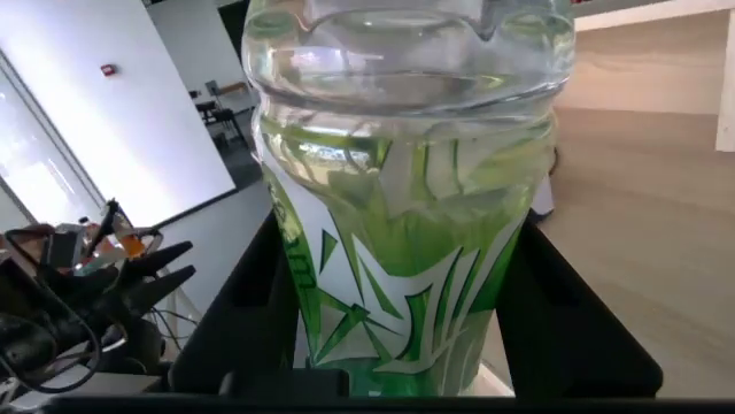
### Check: the point at <688, 136> nearer than 40 cm to camera? True or false?
false

### Check: the point at <673, 374> nearer than 49 cm to camera? True or false?
true

### Check: the point at <606, 46> nearer than 84 cm to camera? True or false?
true

### Check: the point at <644, 323> nearer than 17 cm to camera? True or false?
false

### Check: the point at <659, 145> nearer than 30 cm to camera? True or false?
false

### Check: the point at <592, 208> nearer than 63 cm to camera? True or false?
true

### I'm checking: the point at <667, 96> further than 100 cm from the camera? True or false?
false

### Judging from the image, how far is the point at <592, 208> from the point at <673, 374>? Roughly is fine.
About 22 cm, straight-line.

